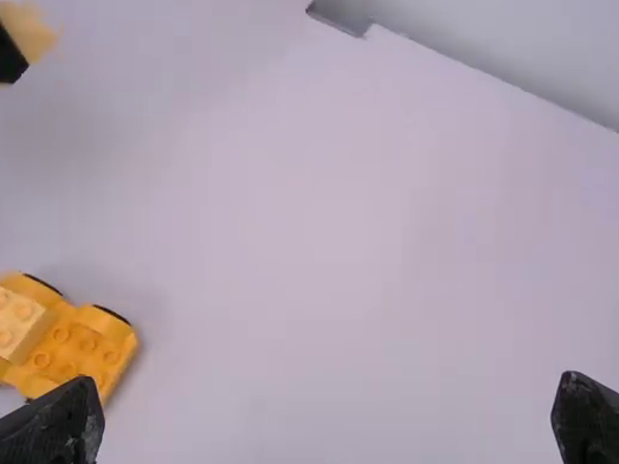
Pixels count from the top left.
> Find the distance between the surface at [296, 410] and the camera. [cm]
It's roughly 28.2 cm from the lens.
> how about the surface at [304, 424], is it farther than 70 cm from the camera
no
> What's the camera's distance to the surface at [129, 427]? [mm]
Looks like 268 mm.
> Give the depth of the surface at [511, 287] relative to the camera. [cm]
About 33.8 cm from the camera.
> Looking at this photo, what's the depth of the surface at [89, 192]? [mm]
Estimated at 339 mm.
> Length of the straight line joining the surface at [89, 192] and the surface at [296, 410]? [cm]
That's roughly 21.2 cm.
